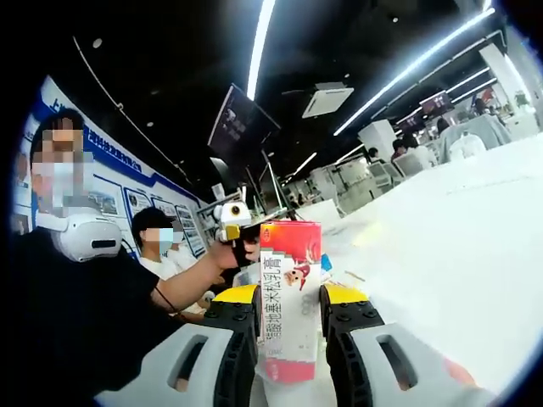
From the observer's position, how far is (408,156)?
1.878m

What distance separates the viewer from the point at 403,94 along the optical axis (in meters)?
3.662

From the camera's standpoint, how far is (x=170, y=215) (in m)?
2.580

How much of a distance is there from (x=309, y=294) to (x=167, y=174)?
384.4 centimetres

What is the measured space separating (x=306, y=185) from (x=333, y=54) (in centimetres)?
369.5

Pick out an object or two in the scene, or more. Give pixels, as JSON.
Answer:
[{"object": "white table", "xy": [458, 254]}, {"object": "white headset", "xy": [81, 233]}]

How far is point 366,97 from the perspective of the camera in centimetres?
354.7

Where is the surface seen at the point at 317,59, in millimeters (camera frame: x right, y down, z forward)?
(417, -2310, 2102)

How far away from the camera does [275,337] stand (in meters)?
0.100

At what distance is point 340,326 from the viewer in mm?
63

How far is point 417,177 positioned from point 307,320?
3.299 ft

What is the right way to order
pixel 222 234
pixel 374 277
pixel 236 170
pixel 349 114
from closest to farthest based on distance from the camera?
pixel 374 277
pixel 222 234
pixel 236 170
pixel 349 114

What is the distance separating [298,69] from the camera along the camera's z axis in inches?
87.71

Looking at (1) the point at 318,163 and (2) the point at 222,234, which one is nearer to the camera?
(2) the point at 222,234

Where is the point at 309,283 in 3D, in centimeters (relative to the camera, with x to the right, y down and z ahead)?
(1.2, 5.0, 10.8)

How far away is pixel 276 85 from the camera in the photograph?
248.1 cm

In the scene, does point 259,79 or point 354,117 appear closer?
point 259,79

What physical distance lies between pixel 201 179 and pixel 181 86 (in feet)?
10.632
